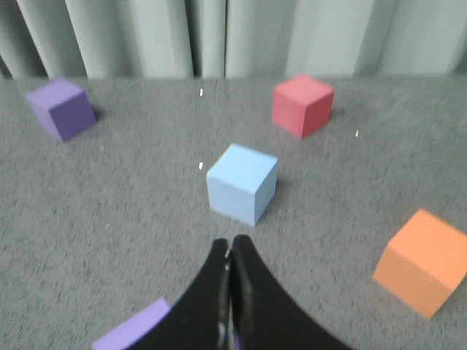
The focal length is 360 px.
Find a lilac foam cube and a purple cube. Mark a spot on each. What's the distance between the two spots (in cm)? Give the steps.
Lilac foam cube: at (125, 335), depth ≈ 27.4 cm
Purple cube: at (60, 105), depth ≈ 50.1 cm
Difference in the image plane ≈ 26.3 cm
Depth difference = 50.1 - 27.4 = 22.7 cm
Total distance = sqrt(difference in the image plane^2 + depth difference^2) = sqrt(26.3^2 + 22.7^2) = 34.7 cm
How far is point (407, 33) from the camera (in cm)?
61.9
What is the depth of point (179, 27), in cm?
59.4
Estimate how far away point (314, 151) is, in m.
0.501
